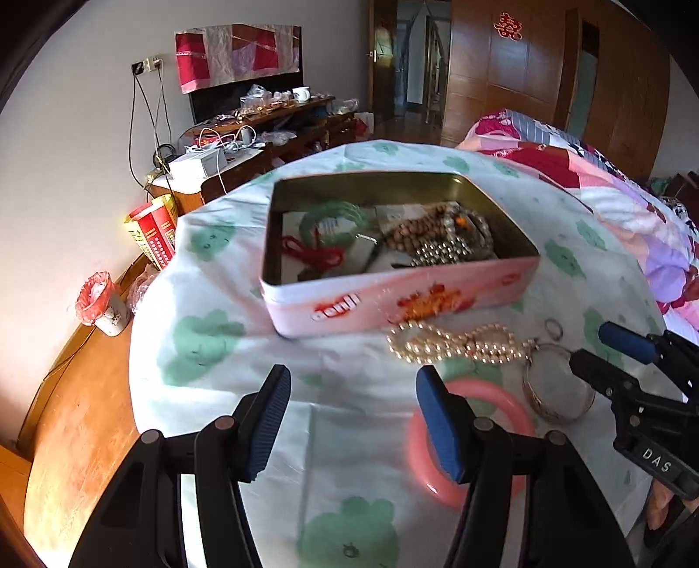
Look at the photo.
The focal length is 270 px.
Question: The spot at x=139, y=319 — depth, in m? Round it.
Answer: about 0.18 m

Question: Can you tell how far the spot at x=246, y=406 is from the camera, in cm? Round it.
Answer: about 8 cm

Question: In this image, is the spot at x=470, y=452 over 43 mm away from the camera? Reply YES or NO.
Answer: YES

